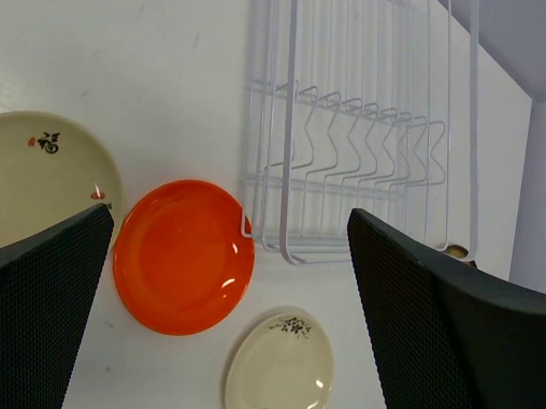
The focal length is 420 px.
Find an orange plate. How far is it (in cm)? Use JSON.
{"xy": [184, 259], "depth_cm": 41.6}
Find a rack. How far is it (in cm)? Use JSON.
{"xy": [348, 125], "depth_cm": 55.3}
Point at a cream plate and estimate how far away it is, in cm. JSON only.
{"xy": [279, 377], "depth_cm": 47.3}
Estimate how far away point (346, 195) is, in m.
0.543
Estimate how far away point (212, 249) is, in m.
0.432
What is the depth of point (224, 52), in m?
0.459
